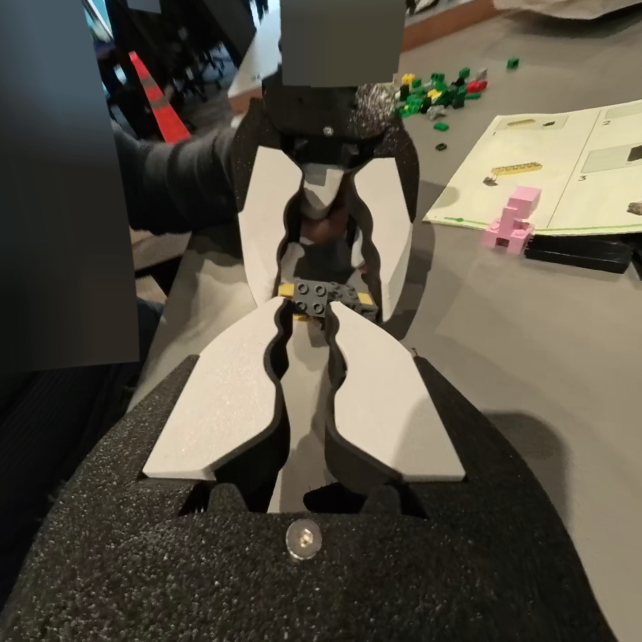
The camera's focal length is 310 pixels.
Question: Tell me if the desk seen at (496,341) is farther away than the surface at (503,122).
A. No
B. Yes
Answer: A.

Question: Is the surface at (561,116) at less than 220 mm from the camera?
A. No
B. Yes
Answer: A.

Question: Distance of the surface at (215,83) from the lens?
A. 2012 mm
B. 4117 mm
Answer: B.

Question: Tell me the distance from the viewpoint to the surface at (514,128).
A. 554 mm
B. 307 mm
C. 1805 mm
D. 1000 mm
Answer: B.

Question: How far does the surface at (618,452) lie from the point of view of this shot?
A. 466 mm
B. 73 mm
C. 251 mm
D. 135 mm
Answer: D.

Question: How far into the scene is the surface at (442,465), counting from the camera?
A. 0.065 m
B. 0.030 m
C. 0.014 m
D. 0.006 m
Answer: A.

